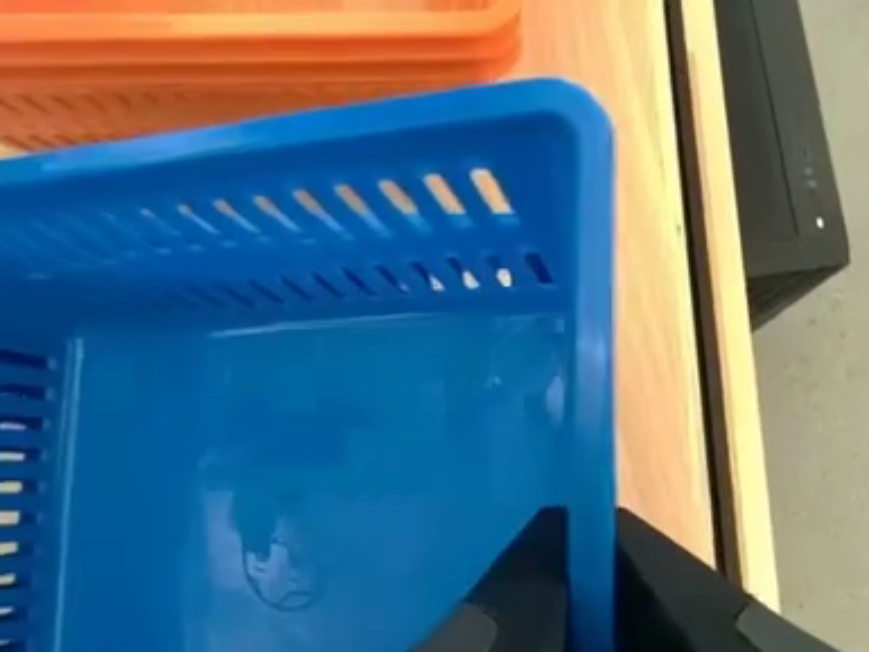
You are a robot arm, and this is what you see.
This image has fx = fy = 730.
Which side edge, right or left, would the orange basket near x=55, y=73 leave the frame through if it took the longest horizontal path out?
Right
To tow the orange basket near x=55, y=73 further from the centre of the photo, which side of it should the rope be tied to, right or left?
Left
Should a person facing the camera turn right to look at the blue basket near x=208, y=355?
Yes
